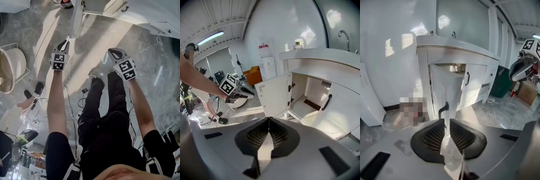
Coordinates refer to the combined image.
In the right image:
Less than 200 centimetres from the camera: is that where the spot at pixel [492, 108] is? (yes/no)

Yes.

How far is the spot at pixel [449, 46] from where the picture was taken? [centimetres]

Approx. 28.0 centimetres.

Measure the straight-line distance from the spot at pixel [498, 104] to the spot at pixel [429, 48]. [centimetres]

Approx. 141.4 centimetres.

